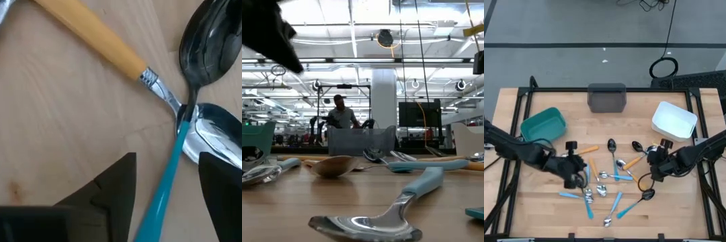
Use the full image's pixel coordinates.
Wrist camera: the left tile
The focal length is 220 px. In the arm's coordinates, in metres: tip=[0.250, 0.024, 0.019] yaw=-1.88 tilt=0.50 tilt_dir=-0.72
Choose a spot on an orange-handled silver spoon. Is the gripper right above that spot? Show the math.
Orange-handled silver spoon: pixel (226, 140)
Where the gripper would land: (151, 156)
Error right in the image ≈ 0.048 m
Error up in the image ≈ 0.010 m
Image right, in the arm's axes = (cos(yaw), sin(yaw)) = (cos(-1.88), sin(-1.88)) = (-0.304, -0.953)
Image up, in the arm's axes = (-sin(yaw), cos(yaw)) = (0.953, -0.304)
Move = error right · image right + error up · image up = 0.048 · (-0.304, -0.953) + 0.010 · (0.953, -0.304) = (-0.005, -0.049) m
Target = tip + move = (0.250, 0.024) + (-0.005, -0.049) = (0.245, -0.025) m
Length of the move = √((-0.005)² + (-0.049)²) = 0.049 m
Lined up (within 0.02 m)? 0.049 ≥ 0.02, so no
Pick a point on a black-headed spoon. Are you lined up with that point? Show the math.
Black-headed spoon: pixel (214, 31)
Where the gripper would land: (151, 156)
Error right in the image ≈ 0.036 m
Error up in the image ≈ 0.078 m
Image right, in the arm's axes = (cos(yaw), sin(yaw)) = (cos(-1.88), sin(-1.88)) = (-0.304, -0.953)
Image up, in the arm's axes = (-sin(yaw), cos(yaw)) = (0.953, -0.304)
Move = error right · image right + error up · image up = 0.036 · (-0.304, -0.953) + 0.078 · (0.953, -0.304) = (0.063, -0.058) m
Target = tip + move = (0.250, 0.024) + (0.063, -0.058) = (0.313, -0.034) m
Length of the move = √(0.063² + (-0.058)²) = 0.086 m
Lined up (within 0.02 m)? 0.086 ≥ 0.02, so no
